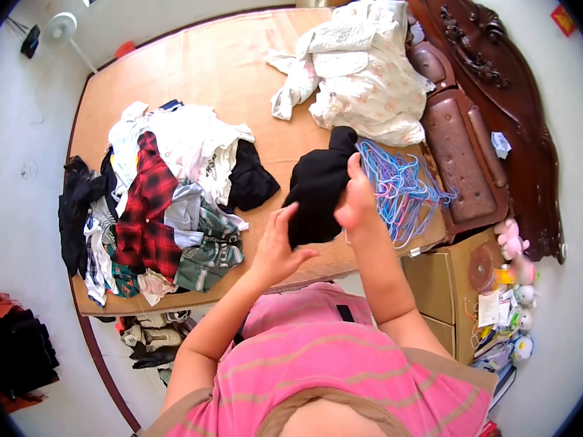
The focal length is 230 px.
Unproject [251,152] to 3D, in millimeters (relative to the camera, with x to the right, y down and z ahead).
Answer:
(-167, -273, 898)

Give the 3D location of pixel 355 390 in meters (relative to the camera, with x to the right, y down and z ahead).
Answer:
(0.070, 0.184, 0.181)

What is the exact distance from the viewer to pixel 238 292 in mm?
362

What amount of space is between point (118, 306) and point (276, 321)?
2.882 ft

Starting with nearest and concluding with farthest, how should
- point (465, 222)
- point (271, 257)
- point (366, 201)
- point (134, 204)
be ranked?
point (366, 201) < point (271, 257) < point (134, 204) < point (465, 222)

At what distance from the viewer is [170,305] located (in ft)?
2.611

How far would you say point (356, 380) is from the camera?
0.195m

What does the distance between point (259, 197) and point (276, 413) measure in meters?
0.778

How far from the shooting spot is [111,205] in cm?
74.4

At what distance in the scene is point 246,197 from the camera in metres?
0.851

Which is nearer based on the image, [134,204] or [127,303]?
[134,204]

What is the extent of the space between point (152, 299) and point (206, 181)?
0.565 m

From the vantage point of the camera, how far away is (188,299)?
802 mm

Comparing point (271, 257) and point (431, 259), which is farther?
point (431, 259)

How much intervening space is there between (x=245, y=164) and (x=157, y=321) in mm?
891

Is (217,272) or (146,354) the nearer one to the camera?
(217,272)

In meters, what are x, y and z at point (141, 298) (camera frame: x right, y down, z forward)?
(-0.648, 0.353, 0.773)

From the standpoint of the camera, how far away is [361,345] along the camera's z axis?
0.841 feet

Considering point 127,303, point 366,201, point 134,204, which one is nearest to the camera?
point 366,201

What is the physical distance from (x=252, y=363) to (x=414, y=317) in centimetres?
27.3

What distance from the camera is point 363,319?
427 millimetres

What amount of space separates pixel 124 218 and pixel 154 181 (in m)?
0.183

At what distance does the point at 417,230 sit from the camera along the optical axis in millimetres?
895
